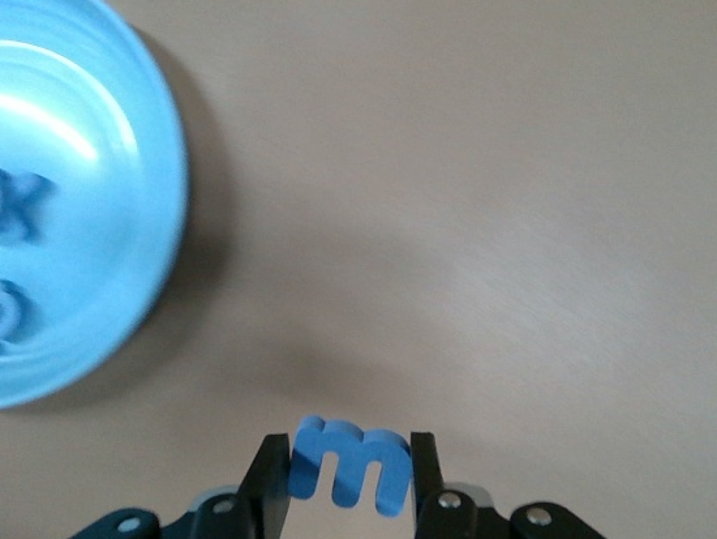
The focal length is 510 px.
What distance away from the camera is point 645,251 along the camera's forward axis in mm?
227

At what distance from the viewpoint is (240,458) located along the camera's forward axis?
239 millimetres

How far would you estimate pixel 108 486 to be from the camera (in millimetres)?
243

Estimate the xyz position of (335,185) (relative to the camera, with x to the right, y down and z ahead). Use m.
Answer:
(-0.010, -0.039, 0.236)

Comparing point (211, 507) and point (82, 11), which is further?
point (82, 11)

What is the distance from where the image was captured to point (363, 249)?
0.771ft

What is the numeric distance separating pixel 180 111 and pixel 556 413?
225 mm

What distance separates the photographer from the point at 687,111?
0.739ft

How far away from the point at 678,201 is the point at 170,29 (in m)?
0.251

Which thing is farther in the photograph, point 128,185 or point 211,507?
point 128,185

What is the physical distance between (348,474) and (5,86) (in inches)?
9.34

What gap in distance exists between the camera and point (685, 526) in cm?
22.6

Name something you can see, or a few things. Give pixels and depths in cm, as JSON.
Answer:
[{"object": "blue plate", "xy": [93, 118], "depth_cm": 23.9}]

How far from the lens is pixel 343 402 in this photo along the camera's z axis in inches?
9.29

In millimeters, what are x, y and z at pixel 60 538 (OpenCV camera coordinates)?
(-142, 129, 245)

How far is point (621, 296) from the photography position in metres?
0.228

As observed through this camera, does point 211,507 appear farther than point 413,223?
No

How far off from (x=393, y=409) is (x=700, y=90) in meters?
0.205
